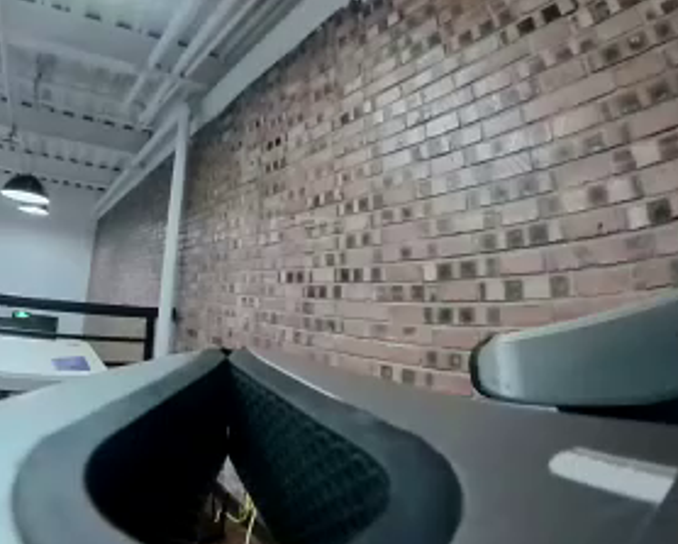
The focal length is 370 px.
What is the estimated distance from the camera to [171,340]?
2.504 m

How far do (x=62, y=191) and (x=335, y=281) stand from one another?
6.639 meters

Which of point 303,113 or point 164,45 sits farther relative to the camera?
point 164,45

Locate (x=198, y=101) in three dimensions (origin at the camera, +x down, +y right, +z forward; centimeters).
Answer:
(-135.8, -108.7, 258.0)

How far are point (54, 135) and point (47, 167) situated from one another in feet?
6.781

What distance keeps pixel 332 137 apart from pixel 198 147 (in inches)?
59.91

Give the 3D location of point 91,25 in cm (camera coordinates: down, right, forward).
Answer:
(-166.7, -164.7, 176.0)

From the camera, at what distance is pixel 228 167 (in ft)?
6.883

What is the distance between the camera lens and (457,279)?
3.492ft

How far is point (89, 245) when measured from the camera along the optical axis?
5.923 meters

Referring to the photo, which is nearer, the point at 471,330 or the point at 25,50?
the point at 471,330

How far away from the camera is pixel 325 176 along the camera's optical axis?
146.1 cm

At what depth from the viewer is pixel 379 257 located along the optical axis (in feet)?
4.139

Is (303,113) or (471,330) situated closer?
(471,330)

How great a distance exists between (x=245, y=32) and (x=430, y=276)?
221.3 cm

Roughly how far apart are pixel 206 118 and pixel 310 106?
132.6cm

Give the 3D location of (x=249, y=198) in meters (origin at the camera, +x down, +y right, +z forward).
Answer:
(-0.378, -0.459, 1.880)

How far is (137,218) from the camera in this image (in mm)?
3739

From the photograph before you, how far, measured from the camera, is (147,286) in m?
3.191

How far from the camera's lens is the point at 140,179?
3.854 m

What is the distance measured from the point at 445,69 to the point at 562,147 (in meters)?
0.441

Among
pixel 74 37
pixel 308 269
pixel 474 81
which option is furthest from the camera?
pixel 74 37

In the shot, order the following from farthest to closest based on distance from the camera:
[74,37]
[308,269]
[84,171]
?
1. [84,171]
2. [74,37]
3. [308,269]
